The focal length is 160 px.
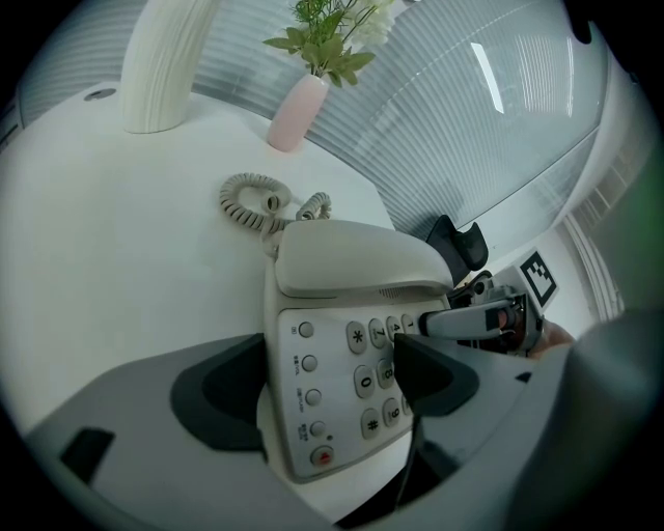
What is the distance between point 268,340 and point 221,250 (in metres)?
0.083

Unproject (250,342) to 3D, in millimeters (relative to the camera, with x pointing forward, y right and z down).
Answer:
(67, -40, 39)

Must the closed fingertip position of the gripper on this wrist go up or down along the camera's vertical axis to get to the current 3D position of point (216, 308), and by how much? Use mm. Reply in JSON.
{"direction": "up", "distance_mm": 23}

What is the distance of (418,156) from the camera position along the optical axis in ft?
1.330

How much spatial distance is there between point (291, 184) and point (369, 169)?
1.173 feet

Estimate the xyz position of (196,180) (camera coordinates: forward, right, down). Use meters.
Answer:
(0.113, -0.133, -0.082)

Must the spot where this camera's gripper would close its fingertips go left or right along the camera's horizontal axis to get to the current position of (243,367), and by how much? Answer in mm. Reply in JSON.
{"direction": "left", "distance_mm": 48}

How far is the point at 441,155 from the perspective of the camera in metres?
0.399

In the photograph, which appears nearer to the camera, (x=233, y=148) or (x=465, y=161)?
(x=233, y=148)

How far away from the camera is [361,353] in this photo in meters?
0.082

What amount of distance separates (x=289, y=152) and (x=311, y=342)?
11.06 inches

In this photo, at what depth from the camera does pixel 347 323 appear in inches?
3.41

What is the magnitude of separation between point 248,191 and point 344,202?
0.548 ft

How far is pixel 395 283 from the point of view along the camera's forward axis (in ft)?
0.313

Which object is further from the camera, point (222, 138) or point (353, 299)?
point (222, 138)

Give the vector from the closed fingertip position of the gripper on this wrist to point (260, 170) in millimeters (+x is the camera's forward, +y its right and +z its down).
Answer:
(60, -99, -172)

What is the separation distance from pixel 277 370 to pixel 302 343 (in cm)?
1.8

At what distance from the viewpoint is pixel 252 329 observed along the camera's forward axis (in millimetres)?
101

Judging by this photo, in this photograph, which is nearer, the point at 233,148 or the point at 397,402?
the point at 397,402

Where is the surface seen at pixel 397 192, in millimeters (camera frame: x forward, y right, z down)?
(541, 247, -275)

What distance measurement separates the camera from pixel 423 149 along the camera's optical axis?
38.5cm

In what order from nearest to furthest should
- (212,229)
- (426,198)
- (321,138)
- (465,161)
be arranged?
(212,229) → (321,138) → (465,161) → (426,198)

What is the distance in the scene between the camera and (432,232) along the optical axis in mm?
660

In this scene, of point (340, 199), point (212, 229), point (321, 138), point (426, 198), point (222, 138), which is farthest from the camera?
point (426, 198)

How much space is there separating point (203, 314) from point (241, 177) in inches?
5.16

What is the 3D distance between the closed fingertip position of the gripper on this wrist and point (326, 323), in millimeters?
38

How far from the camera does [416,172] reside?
46.5 cm
